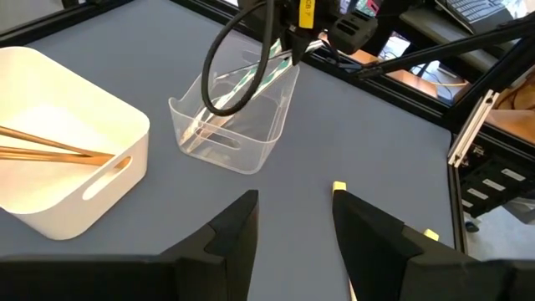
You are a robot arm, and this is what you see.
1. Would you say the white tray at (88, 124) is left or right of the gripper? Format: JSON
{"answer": "left"}
